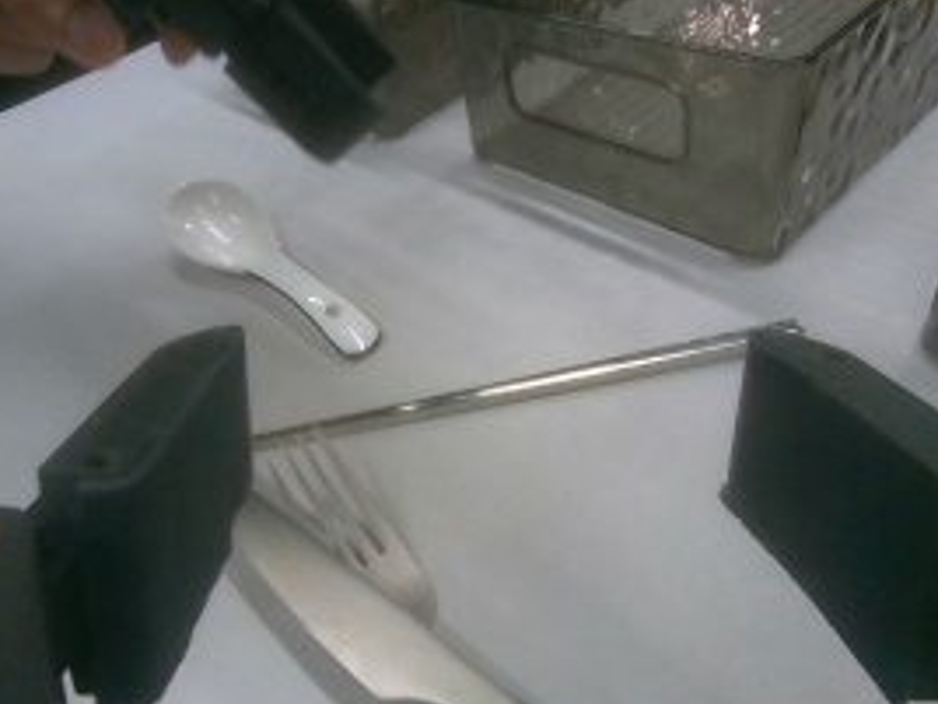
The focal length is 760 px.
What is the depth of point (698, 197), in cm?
27.1
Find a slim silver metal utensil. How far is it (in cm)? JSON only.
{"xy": [715, 348], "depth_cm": 24.7}
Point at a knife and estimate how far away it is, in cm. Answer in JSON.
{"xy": [393, 656], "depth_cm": 17.9}
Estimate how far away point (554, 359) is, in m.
0.257
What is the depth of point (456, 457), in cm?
23.4
